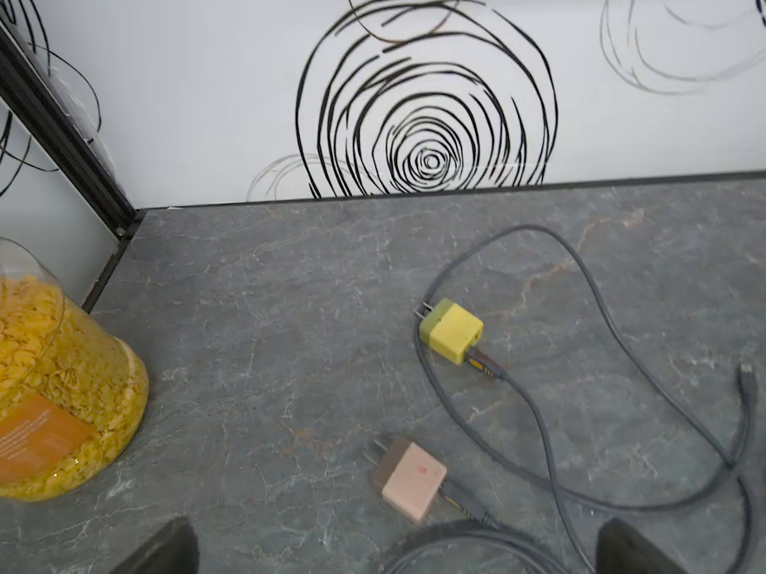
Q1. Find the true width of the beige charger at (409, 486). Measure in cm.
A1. 5 cm

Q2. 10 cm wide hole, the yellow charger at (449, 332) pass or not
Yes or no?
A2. Yes

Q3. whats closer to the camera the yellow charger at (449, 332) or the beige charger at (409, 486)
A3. The beige charger

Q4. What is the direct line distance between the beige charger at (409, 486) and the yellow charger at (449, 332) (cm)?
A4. 13 cm

